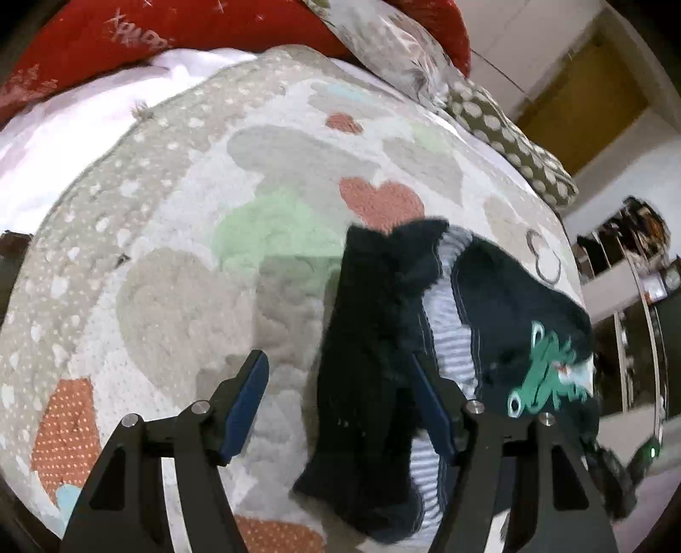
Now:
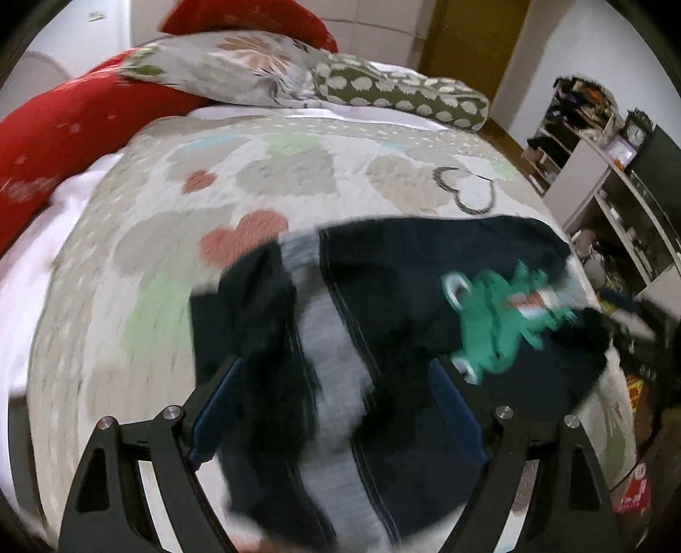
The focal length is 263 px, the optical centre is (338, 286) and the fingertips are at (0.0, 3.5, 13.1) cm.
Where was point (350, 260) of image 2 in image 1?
[474, 271]
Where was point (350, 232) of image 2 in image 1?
[486, 250]
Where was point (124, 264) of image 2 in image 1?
[239, 156]
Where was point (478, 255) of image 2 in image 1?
[547, 315]
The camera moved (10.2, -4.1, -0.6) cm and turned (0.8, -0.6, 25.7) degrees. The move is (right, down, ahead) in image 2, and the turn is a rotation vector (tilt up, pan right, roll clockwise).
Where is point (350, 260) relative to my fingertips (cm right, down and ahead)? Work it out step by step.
Same point in image 1: (474, 271)
Lens distortion: too large to triangulate
Depth by eye ~ 22.3 cm
Right of the camera = (x - centre x) * depth / focal length = (350 - 338) * 22.3 / 263 = 1.0 cm
Down from the camera = (y - centre y) * depth / focal length = (260 - 286) * 22.3 / 263 = -2.2 cm
Offset = (right, down, depth) - fingertips = (1.0, -2.2, 22.3) - (0.0, 3.5, 13.1) = (1.0, -5.7, 9.2) cm
Between the fingers? no
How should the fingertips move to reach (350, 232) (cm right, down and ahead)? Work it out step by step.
Same point in image 1: (486, 250)
Lens distortion: too large to triangulate
Depth by eye ~ 22.1 cm
Right of the camera = (x - centre x) * depth / focal length = (350 - 338) * 22.1 / 263 = 1.0 cm
Down from the camera = (y - centre y) * depth / focal length = (232 - 286) * 22.1 / 263 = -4.5 cm
Offset = (right, down, depth) - fingertips = (1.0, -4.5, 22.1) - (0.0, 3.5, 13.1) = (1.0, -8.0, 9.0) cm
Between the fingers? no
